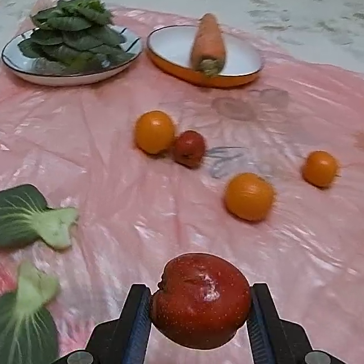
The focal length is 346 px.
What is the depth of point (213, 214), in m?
0.290
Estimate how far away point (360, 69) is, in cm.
59.4
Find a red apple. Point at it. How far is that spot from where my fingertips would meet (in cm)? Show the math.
Where the fingertips would meet: pixel (195, 295), depth ≈ 13.1 cm
Red apple: pixel (201, 308), depth ≈ 10.2 cm
Forward = object depth − fingertip depth = 10.2 − 13.1 = -2.9 cm
Right of the fingertips ≈ 0.2 cm
Down from the fingertips ≈ -0.3 cm
Straight-line distance = √(forward² + right² + down²) = √((-2.9)² + 0.2² + (-0.3)²) = 2.9 cm
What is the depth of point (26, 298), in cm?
20.2
